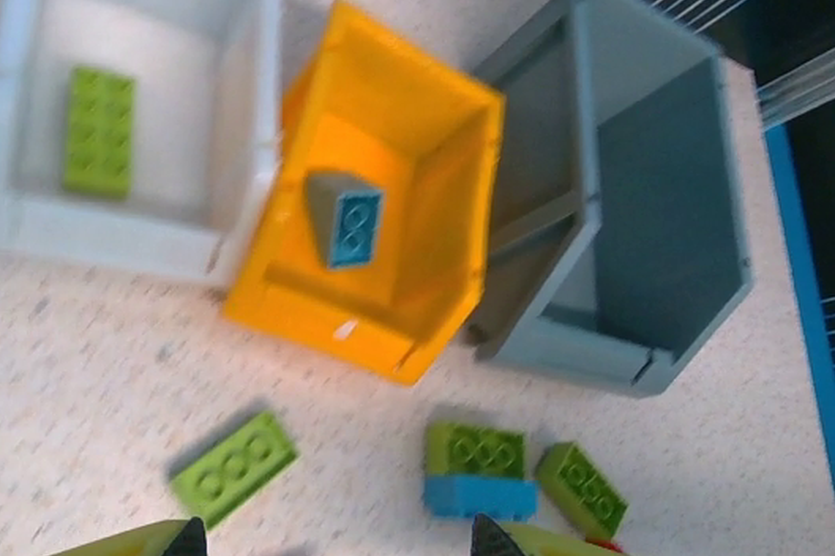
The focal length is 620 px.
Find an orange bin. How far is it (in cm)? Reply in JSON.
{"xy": [318, 304], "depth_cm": 32.0}
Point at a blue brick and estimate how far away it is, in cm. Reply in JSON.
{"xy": [346, 218], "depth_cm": 35.9}
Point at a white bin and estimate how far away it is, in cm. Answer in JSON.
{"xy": [5, 139], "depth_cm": 24.9}
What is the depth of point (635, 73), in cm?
46.0
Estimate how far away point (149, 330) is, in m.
0.320
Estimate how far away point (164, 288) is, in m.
0.329
